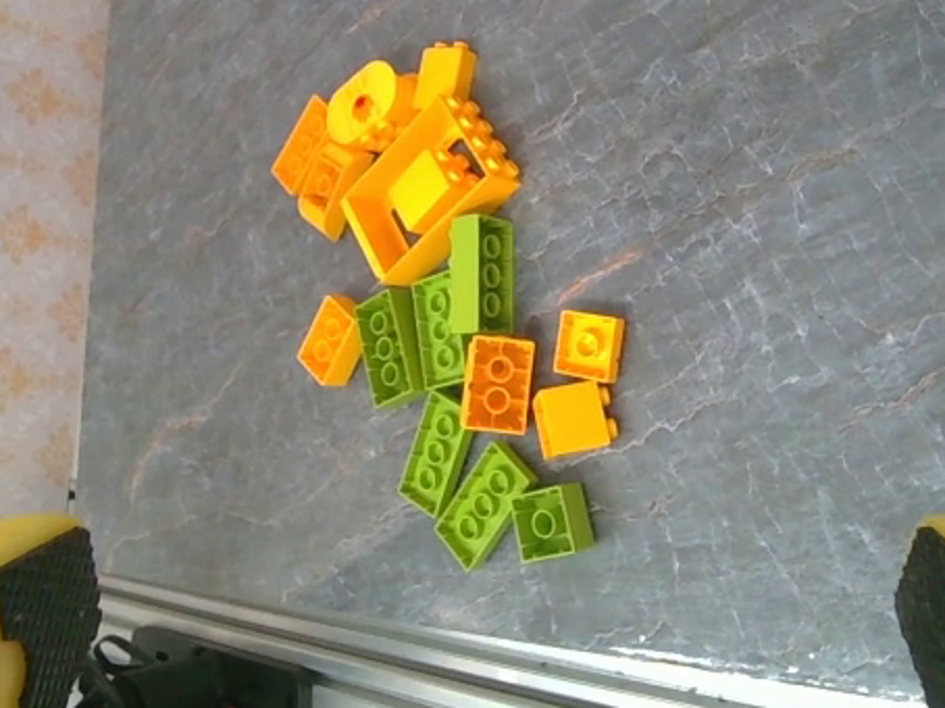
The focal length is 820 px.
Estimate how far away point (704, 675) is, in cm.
35.7
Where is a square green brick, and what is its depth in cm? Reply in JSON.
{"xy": [552, 517], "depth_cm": 39.2}
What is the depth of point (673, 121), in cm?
40.6
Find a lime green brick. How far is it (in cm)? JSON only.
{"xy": [477, 513], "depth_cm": 43.2}
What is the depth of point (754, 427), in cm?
36.0
